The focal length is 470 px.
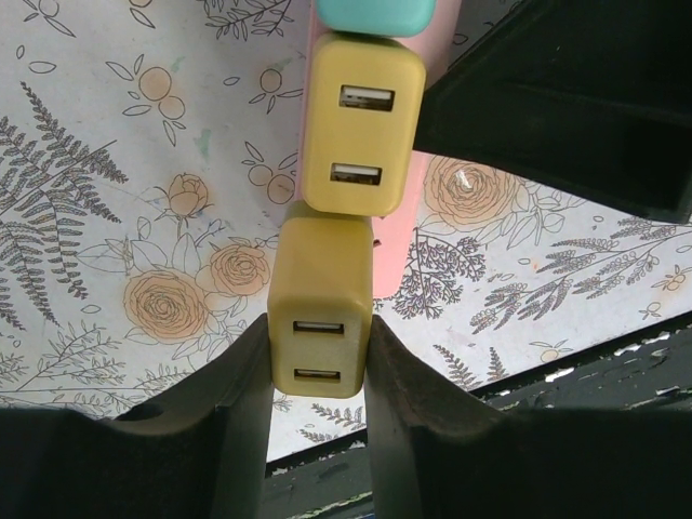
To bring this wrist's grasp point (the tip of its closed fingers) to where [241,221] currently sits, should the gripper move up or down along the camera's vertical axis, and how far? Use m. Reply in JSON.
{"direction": "up", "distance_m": 0.037}

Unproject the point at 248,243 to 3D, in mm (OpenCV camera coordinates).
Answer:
(-43, -7, 201)

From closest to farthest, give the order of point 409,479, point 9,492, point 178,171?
point 9,492, point 409,479, point 178,171

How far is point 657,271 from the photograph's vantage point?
0.708ft

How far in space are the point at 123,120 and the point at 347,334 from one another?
12.8 cm

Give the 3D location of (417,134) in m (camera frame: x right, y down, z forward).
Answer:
(0.022, -0.039, 0.145)

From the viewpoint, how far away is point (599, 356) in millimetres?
238

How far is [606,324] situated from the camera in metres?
0.228

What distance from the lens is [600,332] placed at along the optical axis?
0.756 feet

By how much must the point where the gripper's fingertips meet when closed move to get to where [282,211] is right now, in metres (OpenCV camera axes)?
(-0.019, -0.041, 0.046)

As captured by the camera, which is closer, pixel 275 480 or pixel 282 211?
pixel 282 211

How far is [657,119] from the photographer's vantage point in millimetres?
103

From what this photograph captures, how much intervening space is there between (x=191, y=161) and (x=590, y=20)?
0.462 ft

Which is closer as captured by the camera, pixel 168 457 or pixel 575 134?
pixel 168 457

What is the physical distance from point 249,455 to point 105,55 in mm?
149

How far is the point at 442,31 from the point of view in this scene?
0.466 ft

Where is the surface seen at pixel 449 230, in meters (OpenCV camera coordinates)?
(0.044, -0.012, 0.202)

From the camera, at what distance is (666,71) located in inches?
4.15

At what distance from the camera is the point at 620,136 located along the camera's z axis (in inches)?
4.58

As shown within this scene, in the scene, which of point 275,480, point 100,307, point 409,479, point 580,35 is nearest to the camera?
point 409,479

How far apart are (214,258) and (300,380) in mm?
97

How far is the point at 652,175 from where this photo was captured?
11.2 centimetres

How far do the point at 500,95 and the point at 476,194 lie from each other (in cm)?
7.2

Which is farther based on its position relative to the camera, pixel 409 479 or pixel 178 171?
pixel 178 171

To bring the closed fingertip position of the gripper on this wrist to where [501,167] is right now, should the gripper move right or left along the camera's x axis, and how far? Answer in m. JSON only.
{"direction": "right", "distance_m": 0.052}

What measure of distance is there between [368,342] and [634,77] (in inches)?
3.52

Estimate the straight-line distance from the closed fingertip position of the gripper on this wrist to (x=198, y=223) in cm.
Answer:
8.1
